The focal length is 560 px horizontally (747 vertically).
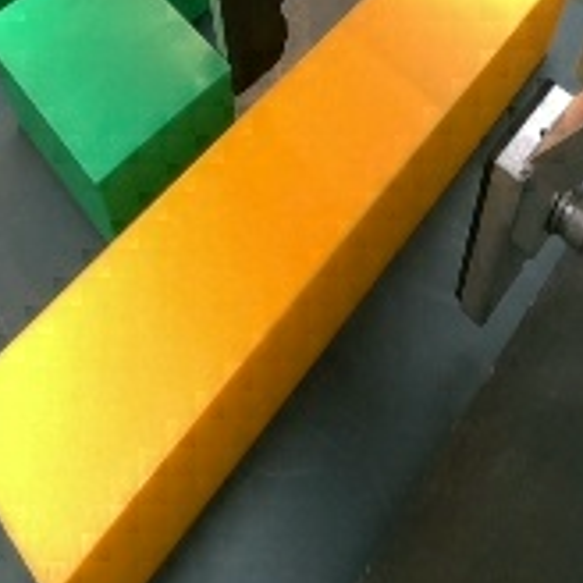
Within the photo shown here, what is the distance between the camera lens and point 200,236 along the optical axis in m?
0.126

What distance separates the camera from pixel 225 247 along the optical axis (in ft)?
0.408

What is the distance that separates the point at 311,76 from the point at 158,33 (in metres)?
0.049

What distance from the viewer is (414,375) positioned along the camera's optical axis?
0.152m

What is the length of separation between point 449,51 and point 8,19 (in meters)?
0.126

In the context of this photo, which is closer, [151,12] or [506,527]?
[506,527]

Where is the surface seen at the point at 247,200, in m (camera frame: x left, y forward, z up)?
(0.010, 0.129, 0.016)

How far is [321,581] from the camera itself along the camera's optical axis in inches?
5.20

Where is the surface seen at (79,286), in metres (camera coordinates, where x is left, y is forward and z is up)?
(0.045, 0.123, 0.001)

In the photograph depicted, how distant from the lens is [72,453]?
0.356ft

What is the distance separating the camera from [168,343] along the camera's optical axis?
0.382 ft

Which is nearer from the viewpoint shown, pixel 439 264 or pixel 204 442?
pixel 204 442

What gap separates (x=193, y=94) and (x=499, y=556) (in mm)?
114

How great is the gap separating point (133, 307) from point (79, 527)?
0.034m

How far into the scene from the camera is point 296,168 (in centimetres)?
13.3

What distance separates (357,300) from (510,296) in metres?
0.047

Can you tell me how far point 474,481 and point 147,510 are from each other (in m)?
0.069

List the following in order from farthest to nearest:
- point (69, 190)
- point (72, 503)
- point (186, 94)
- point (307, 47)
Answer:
point (307, 47) > point (69, 190) > point (186, 94) > point (72, 503)

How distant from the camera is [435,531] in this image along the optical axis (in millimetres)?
120

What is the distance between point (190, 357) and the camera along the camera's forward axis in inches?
4.52

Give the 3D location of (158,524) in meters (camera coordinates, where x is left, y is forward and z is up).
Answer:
(0.028, 0.119, -0.037)

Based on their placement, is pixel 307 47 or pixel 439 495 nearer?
pixel 439 495

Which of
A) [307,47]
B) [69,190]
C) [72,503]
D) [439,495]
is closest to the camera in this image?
[72,503]
